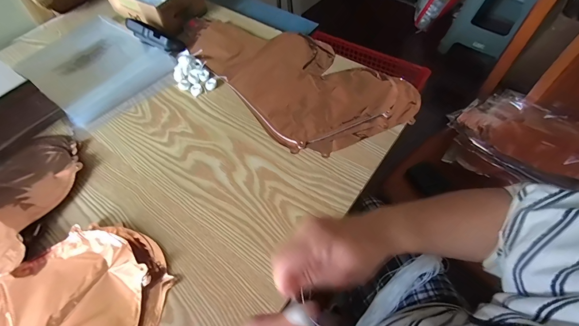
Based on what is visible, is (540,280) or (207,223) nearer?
(540,280)

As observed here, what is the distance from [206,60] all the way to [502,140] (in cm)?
72.9

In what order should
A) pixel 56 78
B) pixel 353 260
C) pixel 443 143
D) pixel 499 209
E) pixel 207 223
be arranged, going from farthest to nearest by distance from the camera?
pixel 443 143
pixel 56 78
pixel 207 223
pixel 499 209
pixel 353 260

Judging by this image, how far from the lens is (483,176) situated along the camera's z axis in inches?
27.73

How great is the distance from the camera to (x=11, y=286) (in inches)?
13.74

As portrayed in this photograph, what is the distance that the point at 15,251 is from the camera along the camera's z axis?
35.2 centimetres

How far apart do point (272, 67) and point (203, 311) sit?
413mm

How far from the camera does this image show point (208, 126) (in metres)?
0.47

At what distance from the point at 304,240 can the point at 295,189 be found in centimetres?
16.8

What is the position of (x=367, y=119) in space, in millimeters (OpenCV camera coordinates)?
(129, -71, 460)

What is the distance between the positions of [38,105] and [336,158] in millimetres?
508

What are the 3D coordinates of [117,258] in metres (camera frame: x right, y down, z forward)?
(-0.217, 0.121, 0.352)

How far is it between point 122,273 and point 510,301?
42.9cm

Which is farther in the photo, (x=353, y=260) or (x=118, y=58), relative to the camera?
(x=118, y=58)

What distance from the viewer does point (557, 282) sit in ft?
0.74

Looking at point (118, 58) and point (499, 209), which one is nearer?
point (499, 209)

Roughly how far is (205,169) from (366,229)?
0.884ft

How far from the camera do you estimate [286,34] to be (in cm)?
59.5

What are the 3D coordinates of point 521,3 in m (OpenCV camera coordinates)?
(1.332, -0.913, 1.601)

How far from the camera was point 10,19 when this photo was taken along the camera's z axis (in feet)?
2.09

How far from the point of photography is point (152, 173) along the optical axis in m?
0.43

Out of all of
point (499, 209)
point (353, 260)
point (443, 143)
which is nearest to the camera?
point (353, 260)

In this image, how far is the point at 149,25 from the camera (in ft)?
1.91
